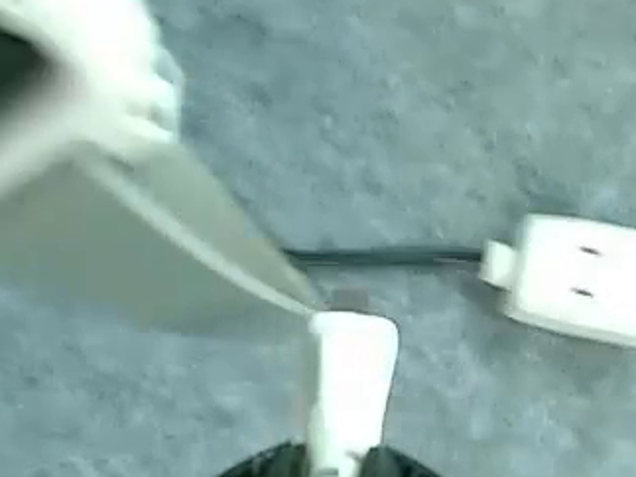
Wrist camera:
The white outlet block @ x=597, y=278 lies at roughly 0.23 m from the camera.
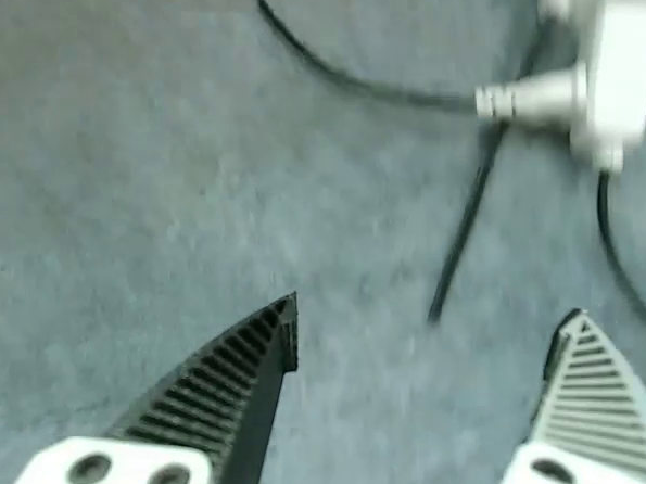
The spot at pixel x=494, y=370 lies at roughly 0.18 m from the camera.
